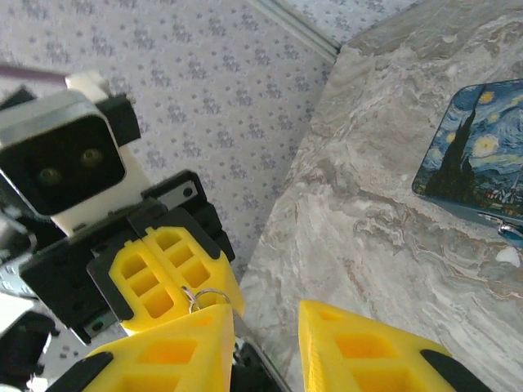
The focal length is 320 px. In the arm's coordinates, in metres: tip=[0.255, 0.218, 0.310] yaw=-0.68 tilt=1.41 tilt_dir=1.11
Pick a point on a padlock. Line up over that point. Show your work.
Padlock: at (511, 232)
Where the gripper would land: right of the picture
Gap right in the picture ≈ 0.027 m (as if seen from straight overhead; perspective puts the point's pixel left of the landing spot)
Gap up in the picture ≈ 0.144 m
Picture right, in the arm's axes = (cos(yaw), sin(yaw)) = (cos(-0.68), sin(-0.68)) = (0.778, -0.629)
Picture up, in the arm's axes = (-sin(yaw), cos(yaw)) = (0.629, 0.778)
Move = gap right · picture right + gap up · picture up = 0.027 · (0.778, -0.629) + 0.144 · (0.629, 0.778) = (0.112, 0.095) m
New position = tip + move = (0.255, 0.218) + (0.112, 0.095) = (0.367, 0.313) m
Length of the move = √(0.112² + 0.095²) = 0.147 m
Lined up before moving (within 0.02 m)? 0.147 ≥ 0.02, so no
